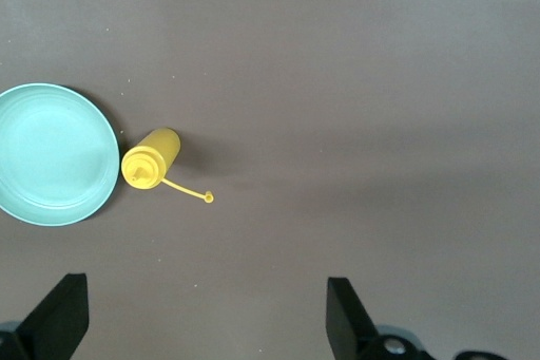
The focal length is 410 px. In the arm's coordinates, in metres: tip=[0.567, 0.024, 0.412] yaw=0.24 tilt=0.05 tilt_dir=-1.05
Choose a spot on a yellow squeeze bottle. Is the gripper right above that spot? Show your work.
Yellow squeeze bottle: pixel (147, 162)
Spot straight below the gripper: (223, 133)
Gap right in the image ≈ -0.078 m
Gap up in the image ≈ -0.006 m
Image right, in the arm's axes = (cos(yaw), sin(yaw)) = (cos(0.24), sin(0.24)) = (0.971, 0.238)
Image up, in the arm's axes = (-sin(yaw), cos(yaw)) = (-0.238, 0.971)
Move = gap right × image right + gap up × image up = -0.078 × (0.971, 0.238) + (-0.006) × (-0.238, 0.971) = (-0.074, -0.024) m
Target = tip + move = (0.567, 0.024) + (-0.074, -0.024) = (0.493, 0.000) m
Length of the move = √((-0.074)² + (-0.024)²) = 0.078 m
Lined up (within 0.02 m)? 0.078 ≥ 0.02, so no
